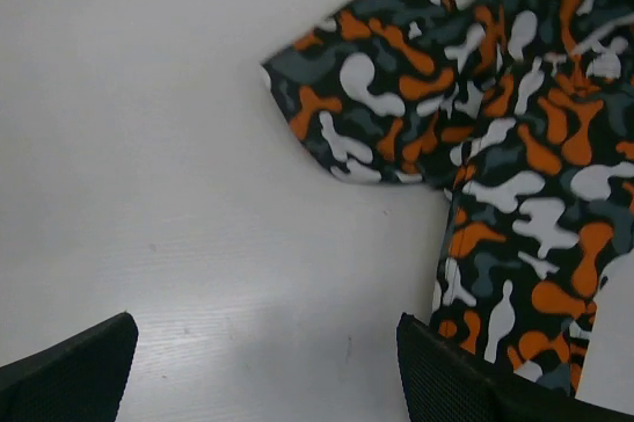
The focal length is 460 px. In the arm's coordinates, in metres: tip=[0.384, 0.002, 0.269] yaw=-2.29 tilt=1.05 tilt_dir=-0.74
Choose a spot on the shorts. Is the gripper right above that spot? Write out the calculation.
Shorts: pixel (490, 162)
Going straight down, the gripper lands at: (267, 337)
Gap right in the image ≈ 0.180 m
Gap up in the image ≈ 0.140 m
Image right, in the arm's axes = (cos(yaw), sin(yaw)) = (cos(-2.29), sin(-2.29)) = (-0.659, -0.752)
Image up, in the arm's axes = (-sin(yaw), cos(yaw)) = (0.752, -0.659)
Move = gap right × image right + gap up × image up = 0.180 × (-0.659, -0.752) + 0.140 × (0.752, -0.659) = (-0.013, -0.228) m
Goal = tip + move = (0.384, 0.002) + (-0.013, -0.228) = (0.371, -0.226) m
Length of the move = √((-0.013)² + (-0.228)²) = 0.228 m
Lined up (within 0.02 m)? 0.228 ≥ 0.02, so no
